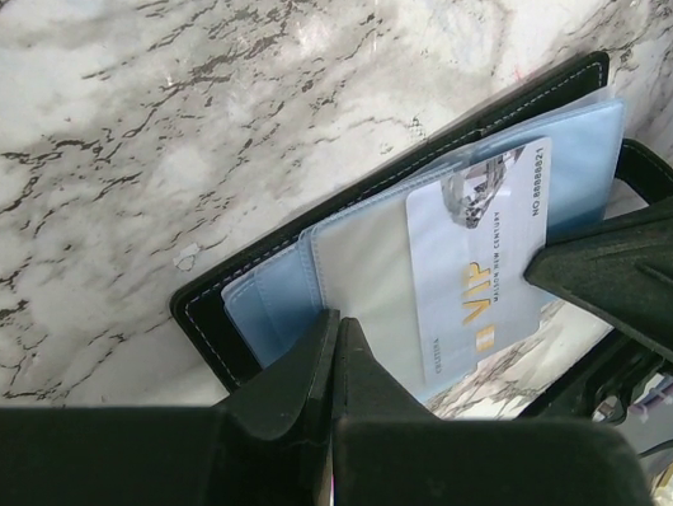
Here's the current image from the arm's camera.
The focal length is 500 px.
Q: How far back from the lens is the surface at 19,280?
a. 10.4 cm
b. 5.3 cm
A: a.
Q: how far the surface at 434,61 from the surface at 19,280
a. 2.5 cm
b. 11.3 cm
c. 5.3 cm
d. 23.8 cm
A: b.
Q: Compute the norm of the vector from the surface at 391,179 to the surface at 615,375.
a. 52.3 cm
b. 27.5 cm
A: b.
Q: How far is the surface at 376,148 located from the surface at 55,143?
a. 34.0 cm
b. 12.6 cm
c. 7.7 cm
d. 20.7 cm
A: c.
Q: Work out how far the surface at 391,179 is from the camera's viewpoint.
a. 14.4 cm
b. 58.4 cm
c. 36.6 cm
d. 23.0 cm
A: a.
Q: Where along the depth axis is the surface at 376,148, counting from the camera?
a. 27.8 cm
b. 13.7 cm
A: b.
